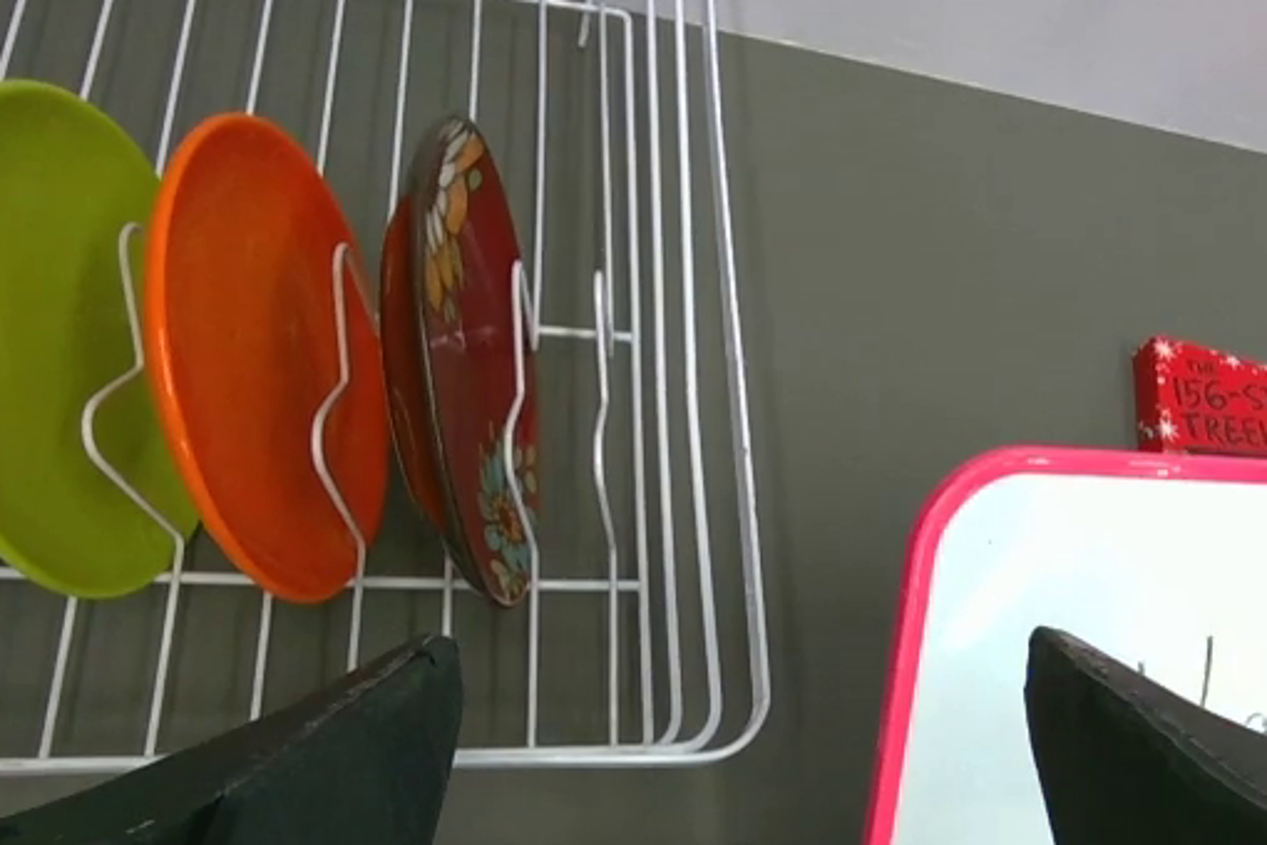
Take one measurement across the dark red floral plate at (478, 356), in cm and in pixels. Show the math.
Actual span ≈ 15.5 cm
Edges: (449, 121), (510, 604)
Span in the image = √((510 − 449)² + (604 − 121)²) = 487 px
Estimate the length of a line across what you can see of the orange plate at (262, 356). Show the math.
Actual span ≈ 14.3 cm
Edges: (204, 119), (324, 599)
Span in the image = √((324 − 204)² + (599 − 119)²) = 495 px
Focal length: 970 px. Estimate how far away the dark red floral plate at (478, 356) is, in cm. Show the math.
Depth = focal length × actual span / span in the image = 970 × 15.5 / 487 = 30.9 cm
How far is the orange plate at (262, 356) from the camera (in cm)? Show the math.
Depth = focal length × actual span / span in the image = 970 × 14.3 / 495 = 28.0 cm
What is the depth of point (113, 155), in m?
0.303
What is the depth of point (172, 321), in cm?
24.4
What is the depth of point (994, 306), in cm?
50.0
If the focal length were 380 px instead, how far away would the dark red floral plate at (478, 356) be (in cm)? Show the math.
Depth = focal length × actual span / span in the image = 380 × 15.5 / 487 = 12.1 cm
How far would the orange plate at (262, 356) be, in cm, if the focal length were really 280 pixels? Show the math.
Depth = focal length × actual span / span in the image = 280 × 14.3 / 495 = 8.1 cm
